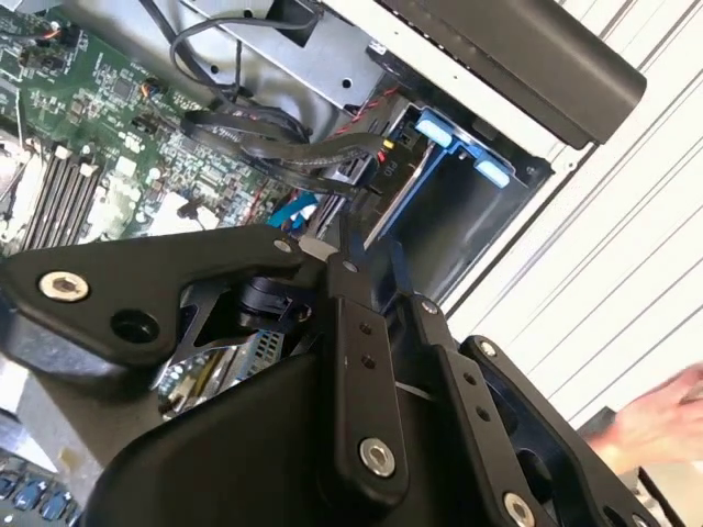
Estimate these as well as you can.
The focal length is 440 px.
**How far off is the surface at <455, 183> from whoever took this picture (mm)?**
290 millimetres.

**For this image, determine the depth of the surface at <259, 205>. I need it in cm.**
34.9 centimetres.

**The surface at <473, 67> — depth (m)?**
0.166 metres.

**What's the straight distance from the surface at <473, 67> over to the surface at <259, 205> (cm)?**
22.1 centimetres.

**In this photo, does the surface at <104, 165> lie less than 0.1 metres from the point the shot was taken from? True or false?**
False.

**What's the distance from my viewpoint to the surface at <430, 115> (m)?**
0.185 metres.

